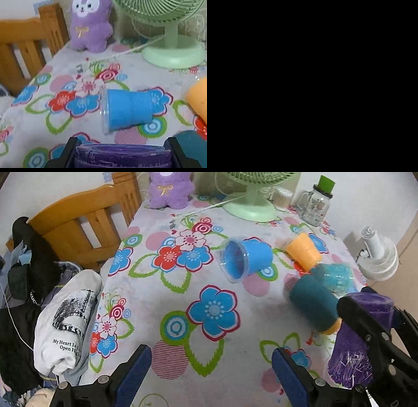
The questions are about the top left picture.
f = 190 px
1. Depth of the purple plush toy at 91,16 from the viewer?
51.2 cm
2. Seen from the camera, which is farther off, the spot at pixel 34,77 or the spot at pixel 182,159?
The spot at pixel 34,77
3. For this image, determine the depth of the spot at pixel 127,115.
28.9 cm
4. distance camera the spot at pixel 187,72
41.9 cm
